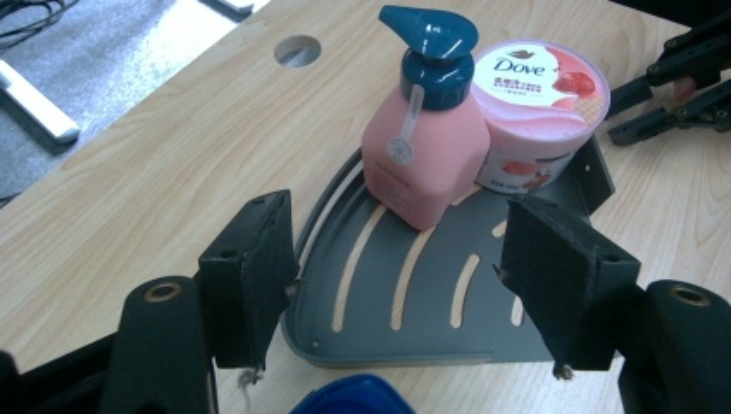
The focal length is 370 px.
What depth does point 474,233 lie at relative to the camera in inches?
11.18

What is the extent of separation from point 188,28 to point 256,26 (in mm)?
1210

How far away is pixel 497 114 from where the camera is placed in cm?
24.7

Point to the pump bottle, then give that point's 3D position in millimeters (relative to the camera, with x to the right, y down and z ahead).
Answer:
(421, 156), at (33, -29, 215)

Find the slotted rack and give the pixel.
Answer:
[431, 292]

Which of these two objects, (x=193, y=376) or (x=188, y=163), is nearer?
(x=193, y=376)

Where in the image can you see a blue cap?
(354, 402)

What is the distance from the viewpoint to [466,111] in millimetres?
211

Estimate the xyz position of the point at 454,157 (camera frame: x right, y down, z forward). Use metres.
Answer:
(0.053, -0.028, 0.219)

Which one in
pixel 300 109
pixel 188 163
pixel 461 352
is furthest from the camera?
pixel 300 109

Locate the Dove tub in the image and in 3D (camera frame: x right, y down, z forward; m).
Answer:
(538, 121), at (0.114, -0.055, 0.243)

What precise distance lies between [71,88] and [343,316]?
1492mm

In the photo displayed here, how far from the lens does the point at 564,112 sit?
0.804 feet

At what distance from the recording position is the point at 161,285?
70 millimetres

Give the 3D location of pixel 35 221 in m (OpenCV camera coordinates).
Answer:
(-0.274, 0.013, 0.308)

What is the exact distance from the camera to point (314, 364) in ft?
0.777

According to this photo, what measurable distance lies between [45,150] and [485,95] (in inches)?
54.61

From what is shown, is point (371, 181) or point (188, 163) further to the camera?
point (188, 163)

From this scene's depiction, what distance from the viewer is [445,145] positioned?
0.213 m

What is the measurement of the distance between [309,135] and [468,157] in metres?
0.160

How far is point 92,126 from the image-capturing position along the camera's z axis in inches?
46.38
